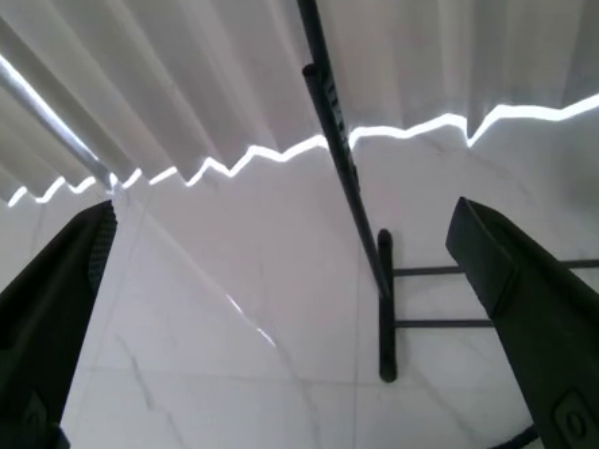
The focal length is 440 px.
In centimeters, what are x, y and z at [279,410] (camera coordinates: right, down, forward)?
(-4.9, 45.2, 105.5)

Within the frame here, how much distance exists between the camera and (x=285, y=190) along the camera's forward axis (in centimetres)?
142.0

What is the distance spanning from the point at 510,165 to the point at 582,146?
0.578 ft

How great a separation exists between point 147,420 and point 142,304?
1.149 ft

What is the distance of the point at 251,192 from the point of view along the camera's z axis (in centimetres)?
145.2

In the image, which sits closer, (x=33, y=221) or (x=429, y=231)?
(x=429, y=231)

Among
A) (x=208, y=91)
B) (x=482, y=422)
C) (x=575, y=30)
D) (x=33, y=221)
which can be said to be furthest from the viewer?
(x=33, y=221)

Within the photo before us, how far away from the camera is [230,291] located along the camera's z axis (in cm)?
126.9

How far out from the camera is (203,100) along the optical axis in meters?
1.379

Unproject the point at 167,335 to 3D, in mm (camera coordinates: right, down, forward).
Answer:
(-384, 324, 1238)

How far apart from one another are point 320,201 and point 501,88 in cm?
60.1

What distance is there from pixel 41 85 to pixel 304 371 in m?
1.165

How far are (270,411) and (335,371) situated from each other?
0.186 meters

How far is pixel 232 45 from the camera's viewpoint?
1210 mm

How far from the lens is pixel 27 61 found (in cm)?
121.0

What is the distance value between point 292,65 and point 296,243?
51.3 cm

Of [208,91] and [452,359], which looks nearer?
[452,359]

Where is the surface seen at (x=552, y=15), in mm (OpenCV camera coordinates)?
(604, -504, 1123)

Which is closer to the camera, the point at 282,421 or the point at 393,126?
the point at 282,421

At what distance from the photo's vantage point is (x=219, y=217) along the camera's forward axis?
56.19 inches

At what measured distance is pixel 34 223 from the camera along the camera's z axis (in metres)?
1.643

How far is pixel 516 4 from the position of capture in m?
1.105

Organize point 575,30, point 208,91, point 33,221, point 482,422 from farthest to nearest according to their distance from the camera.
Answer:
1. point 33,221
2. point 208,91
3. point 575,30
4. point 482,422
